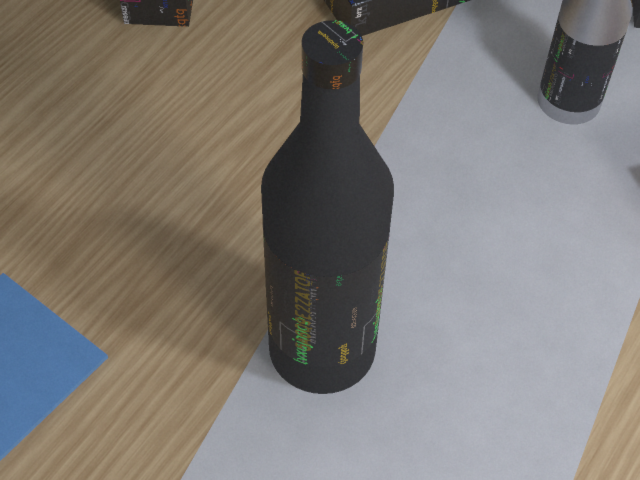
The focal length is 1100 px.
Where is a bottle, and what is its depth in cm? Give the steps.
Pixel: (326, 224)
Edge pixels: (262, 207), (392, 207)
Span in pixels = 392 - 262 = 130 px
Physical span ≈ 7.3 cm
Depth = focal length · physical span / span in pixels = 1100 · 7.3 / 130 = 61.8 cm
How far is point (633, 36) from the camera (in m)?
0.96
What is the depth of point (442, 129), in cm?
89.3
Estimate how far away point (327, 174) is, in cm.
58.1
